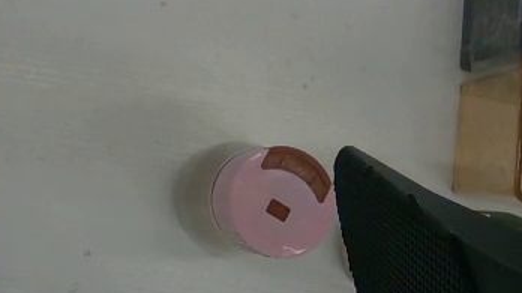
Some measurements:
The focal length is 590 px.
The off-center distance of the pink-capped jar at x=272, y=202 from the gripper centerline is 4.5 centimetres right.
Along where the gripper points, the separation between its tips and the pink-capped jar at x=272, y=202 is 4.7 centimetres.
